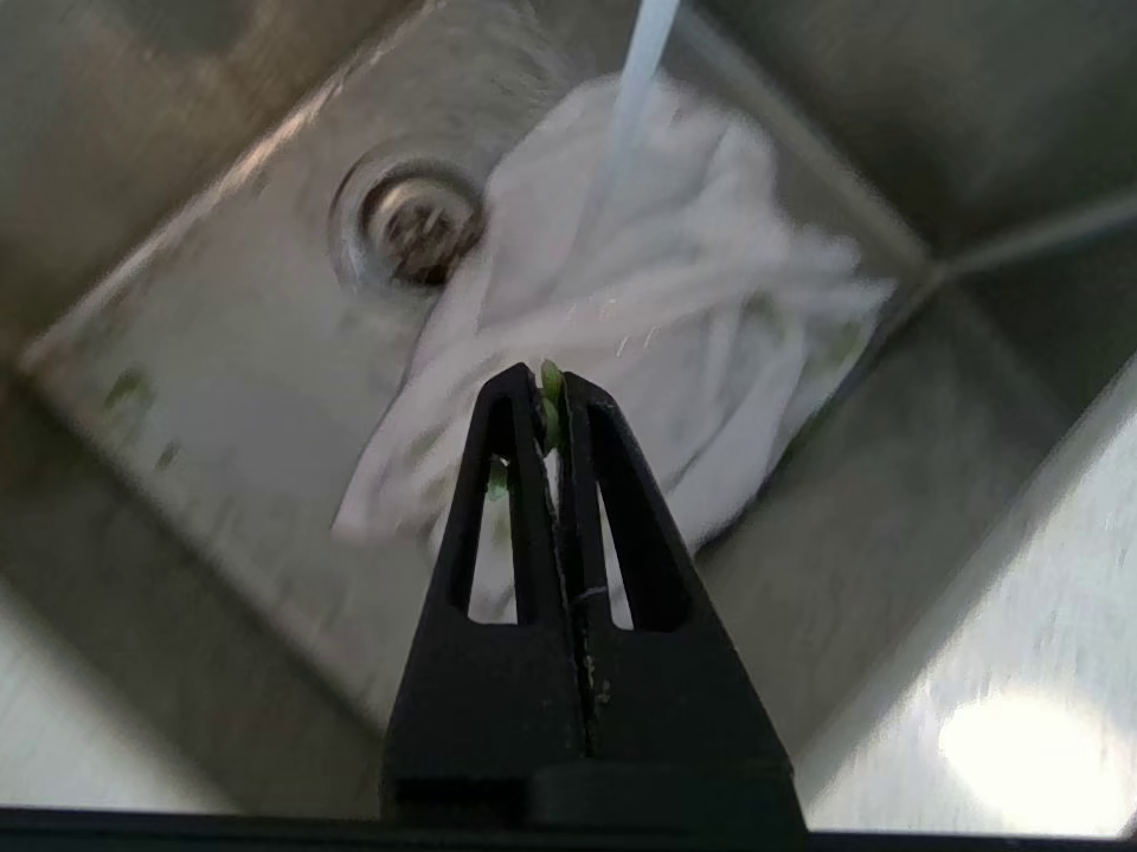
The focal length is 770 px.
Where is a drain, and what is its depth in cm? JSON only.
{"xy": [405, 217], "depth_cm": 52.0}
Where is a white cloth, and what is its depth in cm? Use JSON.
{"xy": [705, 309], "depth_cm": 50.6}
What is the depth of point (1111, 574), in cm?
28.8
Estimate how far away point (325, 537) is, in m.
0.49
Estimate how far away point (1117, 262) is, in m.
0.44
